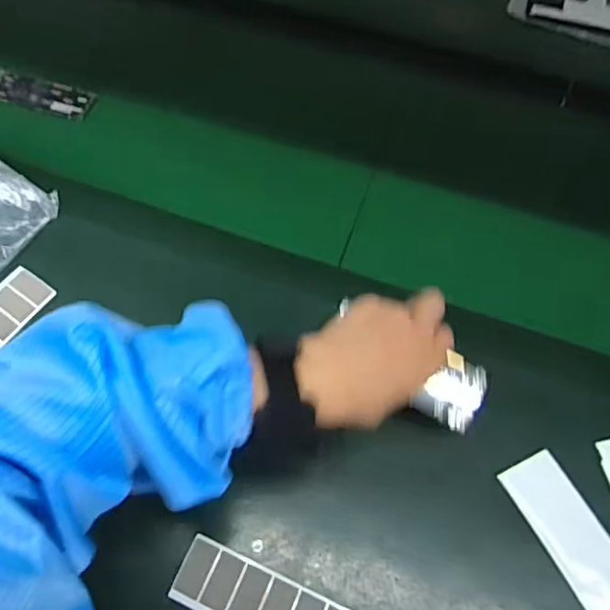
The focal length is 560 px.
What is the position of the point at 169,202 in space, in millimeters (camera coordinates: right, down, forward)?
(-179, -132, 731)

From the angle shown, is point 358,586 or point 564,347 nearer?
point 358,586

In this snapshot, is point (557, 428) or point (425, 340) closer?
point (425, 340)

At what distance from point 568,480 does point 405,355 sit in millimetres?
201

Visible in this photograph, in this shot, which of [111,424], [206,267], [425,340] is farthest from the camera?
[206,267]

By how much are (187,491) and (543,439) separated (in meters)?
0.34

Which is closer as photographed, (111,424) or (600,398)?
(111,424)

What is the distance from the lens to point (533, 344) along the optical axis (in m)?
0.53

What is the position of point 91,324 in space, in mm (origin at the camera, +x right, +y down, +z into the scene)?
(-113, 11, 287)

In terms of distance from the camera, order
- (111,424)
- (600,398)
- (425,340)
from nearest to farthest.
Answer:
1. (111,424)
2. (425,340)
3. (600,398)

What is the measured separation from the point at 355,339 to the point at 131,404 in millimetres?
137

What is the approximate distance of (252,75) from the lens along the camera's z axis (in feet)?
2.43

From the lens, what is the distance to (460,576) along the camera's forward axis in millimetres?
419

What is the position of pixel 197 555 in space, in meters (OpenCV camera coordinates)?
(-0.082, 0.190, 0.410)

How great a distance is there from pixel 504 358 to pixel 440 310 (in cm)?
16.4

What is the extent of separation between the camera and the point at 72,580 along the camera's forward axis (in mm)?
253

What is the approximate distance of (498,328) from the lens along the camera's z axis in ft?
1.80

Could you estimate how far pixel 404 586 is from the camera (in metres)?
0.41

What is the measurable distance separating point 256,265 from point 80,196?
190 mm

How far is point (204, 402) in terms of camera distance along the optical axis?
0.29m

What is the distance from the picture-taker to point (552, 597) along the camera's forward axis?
418 millimetres

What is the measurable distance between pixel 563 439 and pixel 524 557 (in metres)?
0.11

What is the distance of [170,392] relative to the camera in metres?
0.28
